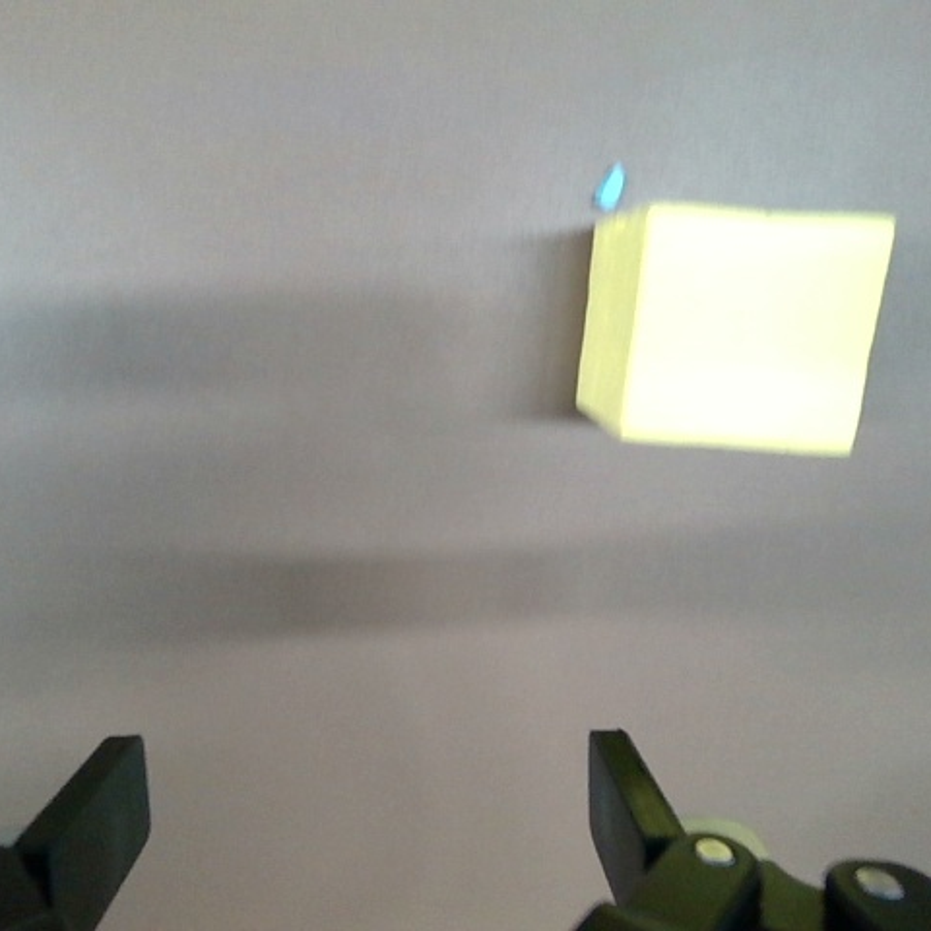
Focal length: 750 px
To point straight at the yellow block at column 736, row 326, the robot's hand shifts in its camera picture up.
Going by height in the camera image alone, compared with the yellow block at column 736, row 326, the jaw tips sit lower.
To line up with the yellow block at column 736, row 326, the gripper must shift right.
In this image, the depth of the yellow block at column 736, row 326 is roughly 8 inches.
